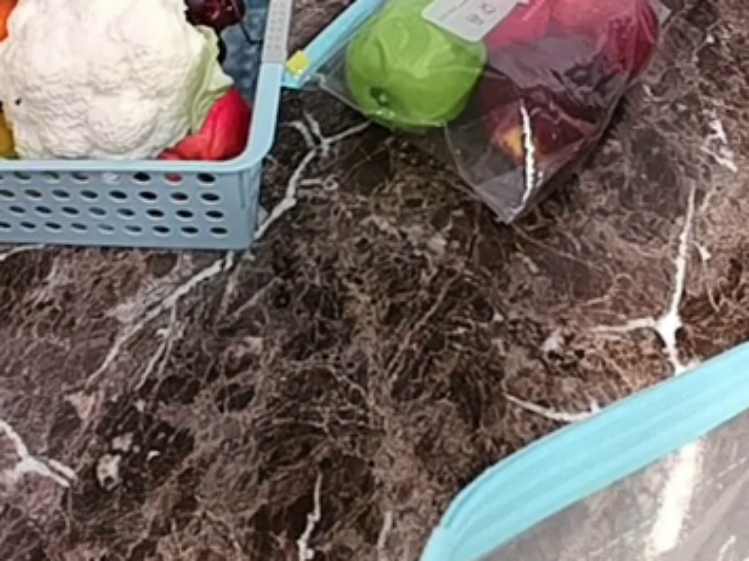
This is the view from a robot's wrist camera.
* **straight-line distance the green apple at (414, 72) to the basket at (142, 203):** 15.1 centimetres
* **viewer distance to the basket at (142, 203):** 32.5 centimetres
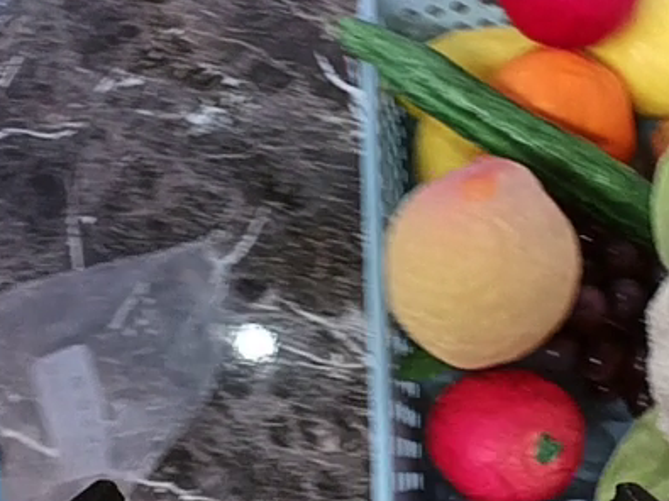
* **straight-line distance the cucumber at (575, 170) to the peach at (480, 249):** 7.6 centimetres
* **viewer distance to the cucumber at (575, 170):** 23.5 centimetres
